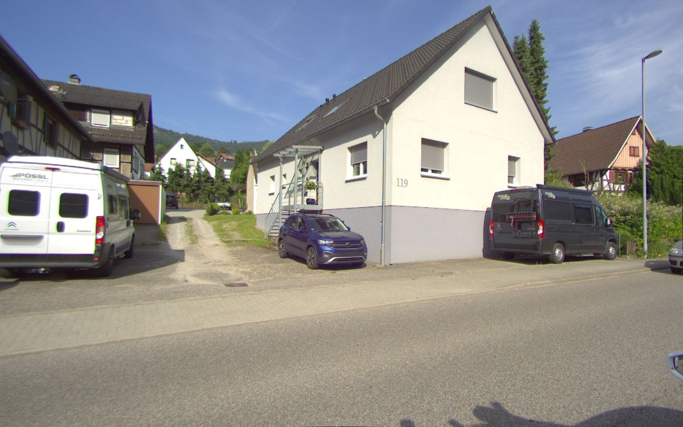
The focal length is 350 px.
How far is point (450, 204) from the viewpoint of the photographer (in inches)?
500

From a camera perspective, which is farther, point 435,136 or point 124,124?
point 124,124

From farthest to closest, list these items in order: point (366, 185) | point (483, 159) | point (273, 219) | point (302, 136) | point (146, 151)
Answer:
point (146, 151), point (273, 219), point (302, 136), point (483, 159), point (366, 185)

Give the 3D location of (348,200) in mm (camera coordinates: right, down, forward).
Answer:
(162, -544, 13102)

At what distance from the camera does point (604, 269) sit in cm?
1007

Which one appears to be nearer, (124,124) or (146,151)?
(124,124)

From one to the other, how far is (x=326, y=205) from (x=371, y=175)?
3.25m

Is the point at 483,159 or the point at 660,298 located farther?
the point at 483,159

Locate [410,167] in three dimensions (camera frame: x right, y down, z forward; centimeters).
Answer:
(222, -154, 1167)

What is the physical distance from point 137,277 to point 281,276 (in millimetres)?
3393

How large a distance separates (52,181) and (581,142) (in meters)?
44.6

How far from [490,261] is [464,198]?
258 centimetres

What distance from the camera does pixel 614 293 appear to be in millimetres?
7184

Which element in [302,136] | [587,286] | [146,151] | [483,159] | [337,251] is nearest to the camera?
[587,286]

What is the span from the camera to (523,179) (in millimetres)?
15106

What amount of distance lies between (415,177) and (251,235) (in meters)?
10.6

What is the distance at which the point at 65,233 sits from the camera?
7569 mm

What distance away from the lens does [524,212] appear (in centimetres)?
1138

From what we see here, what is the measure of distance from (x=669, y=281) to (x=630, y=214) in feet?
26.4

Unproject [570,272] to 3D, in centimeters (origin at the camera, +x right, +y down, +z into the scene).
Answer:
(605, 146, 935)

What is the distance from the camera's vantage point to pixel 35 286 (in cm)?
696

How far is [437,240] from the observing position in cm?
1233

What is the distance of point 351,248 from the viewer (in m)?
10.4
